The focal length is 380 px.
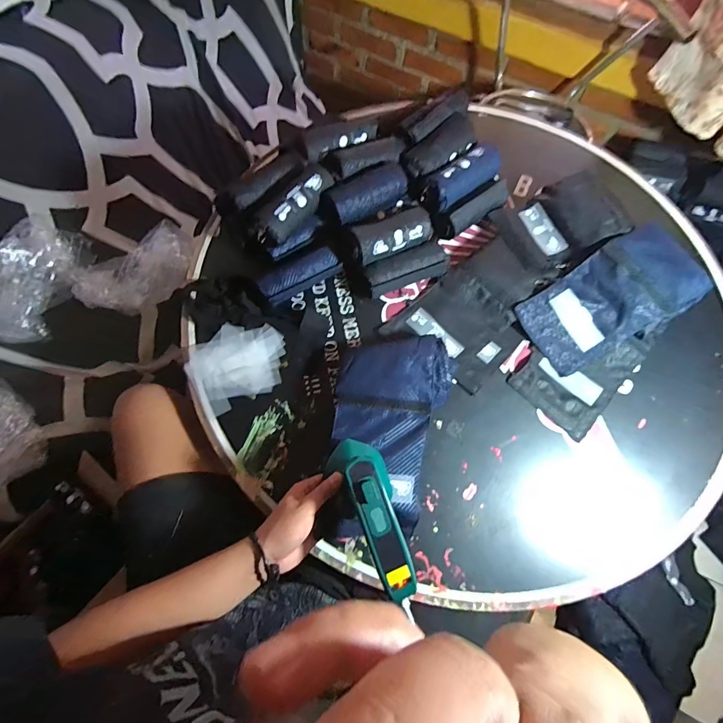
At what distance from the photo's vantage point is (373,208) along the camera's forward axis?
63.9 cm

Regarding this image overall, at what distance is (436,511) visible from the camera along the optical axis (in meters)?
0.550

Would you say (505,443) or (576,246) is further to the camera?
(576,246)

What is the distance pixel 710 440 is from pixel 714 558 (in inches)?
26.49

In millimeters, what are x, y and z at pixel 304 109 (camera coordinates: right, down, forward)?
(-188, -827, 1245)

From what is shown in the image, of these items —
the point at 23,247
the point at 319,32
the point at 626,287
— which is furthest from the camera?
the point at 319,32

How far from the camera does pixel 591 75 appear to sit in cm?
103.5

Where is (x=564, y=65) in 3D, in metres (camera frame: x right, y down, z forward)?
(0.593, -0.864, 1.107)

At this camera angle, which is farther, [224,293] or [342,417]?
[224,293]

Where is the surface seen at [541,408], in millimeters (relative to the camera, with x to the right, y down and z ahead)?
(287, 75, 605)

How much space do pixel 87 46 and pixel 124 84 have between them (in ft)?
0.318

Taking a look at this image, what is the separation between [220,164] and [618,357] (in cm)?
114.6

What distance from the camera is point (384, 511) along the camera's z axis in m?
0.430

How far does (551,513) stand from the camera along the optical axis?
21.52 inches

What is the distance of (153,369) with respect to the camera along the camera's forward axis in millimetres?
939

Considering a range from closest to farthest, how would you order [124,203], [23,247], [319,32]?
[23,247]
[124,203]
[319,32]

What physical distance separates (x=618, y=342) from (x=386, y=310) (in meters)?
0.384

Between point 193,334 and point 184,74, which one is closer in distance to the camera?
point 193,334

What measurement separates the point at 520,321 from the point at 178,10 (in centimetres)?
132.0

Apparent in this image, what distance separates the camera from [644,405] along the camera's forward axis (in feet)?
2.019

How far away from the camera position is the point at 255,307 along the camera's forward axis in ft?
2.086

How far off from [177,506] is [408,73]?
1.541 m

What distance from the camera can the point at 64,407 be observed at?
33.99 inches
